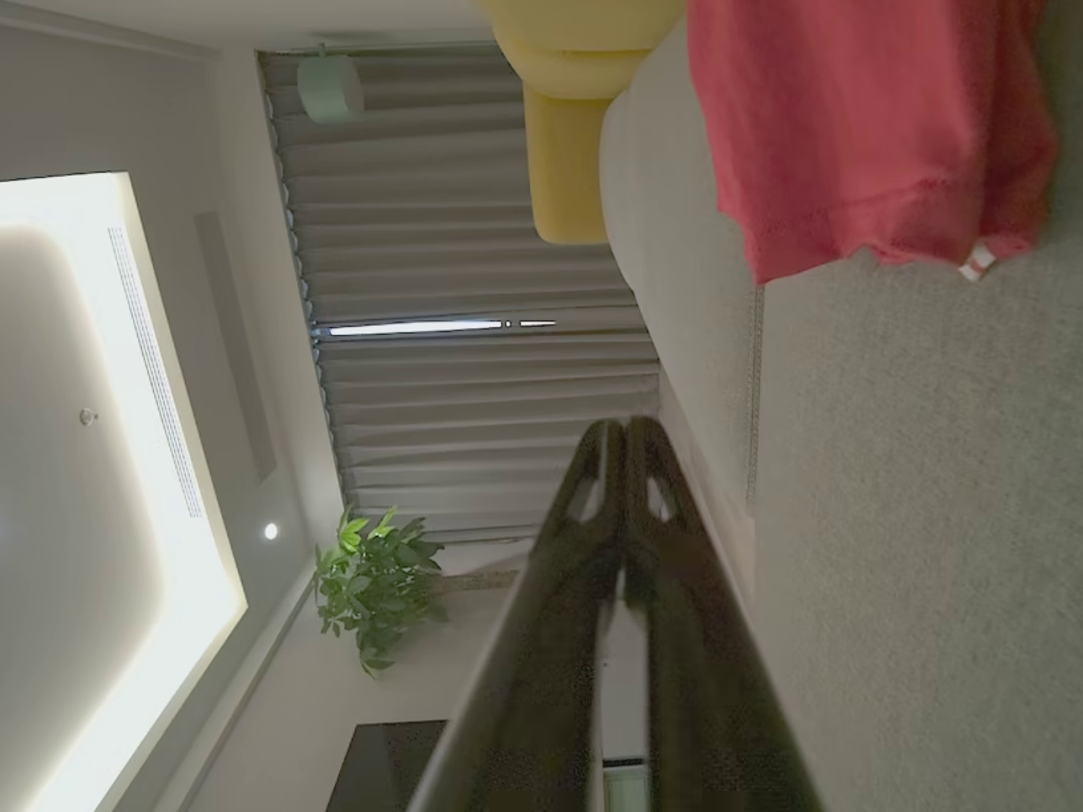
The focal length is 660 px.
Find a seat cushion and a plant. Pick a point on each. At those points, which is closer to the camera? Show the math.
Seat cushion: at (707, 324), depth: about 66.2 cm
Plant: at (378, 570), depth: about 332.4 cm
Comparison: 66.2 < 332.4
Closer: seat cushion
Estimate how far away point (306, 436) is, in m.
3.916
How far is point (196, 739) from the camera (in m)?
2.875
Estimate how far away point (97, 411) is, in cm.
268.4
